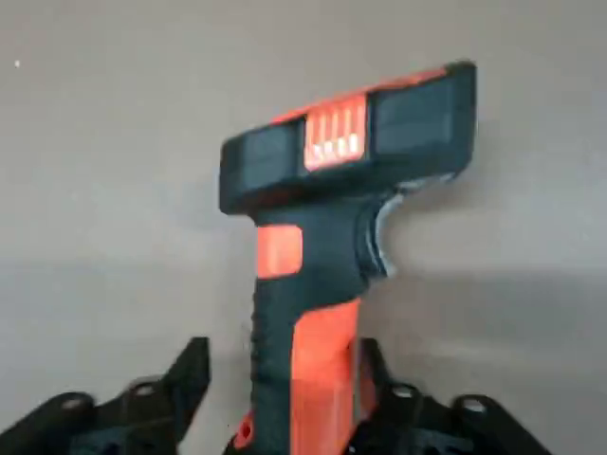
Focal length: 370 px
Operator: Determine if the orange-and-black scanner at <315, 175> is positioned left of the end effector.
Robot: no
